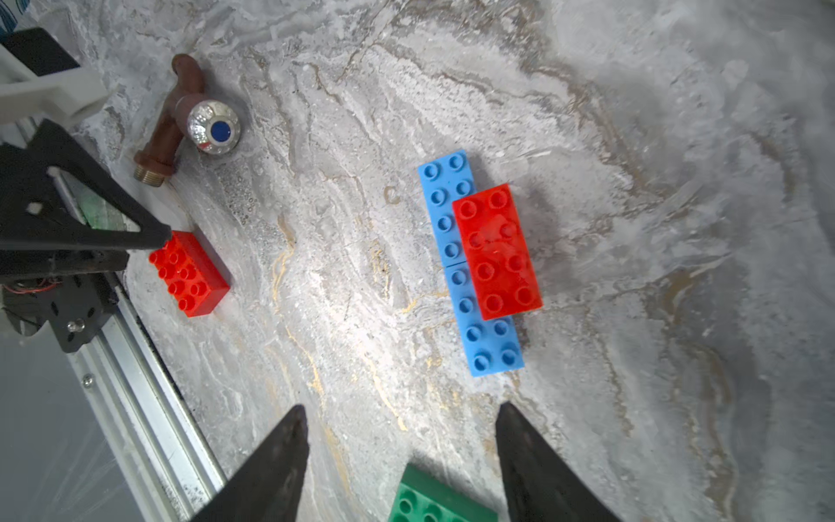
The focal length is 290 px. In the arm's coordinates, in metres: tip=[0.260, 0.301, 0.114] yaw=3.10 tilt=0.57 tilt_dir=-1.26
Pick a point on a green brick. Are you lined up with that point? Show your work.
Green brick: at (427, 501)
Going straight down, the gripper lands at: (440, 346)
Offset right in the picture ~ -0.006 m
Offset up in the picture ~ -0.084 m
Picture right, in the arm's axes = (cos(yaw), sin(yaw)) = (cos(3.10), sin(3.10)) = (-0.999, 0.042)
Picture up, in the arm's axes = (-sin(yaw), cos(yaw)) = (-0.042, -0.999)
Move = offset right * picture right + offset up * picture up = -0.006 * (-0.999, 0.042) + (-0.084) * (-0.042, -0.999) = (0.010, 0.084) m
Goal = tip + move = (0.260, 0.301) + (0.010, 0.084) = (0.270, 0.385) m
Distance to move = sqrt(0.010**2 + 0.084**2) = 0.085 m
Lined up (within 0.02 m)? 0.085 >= 0.02, so no
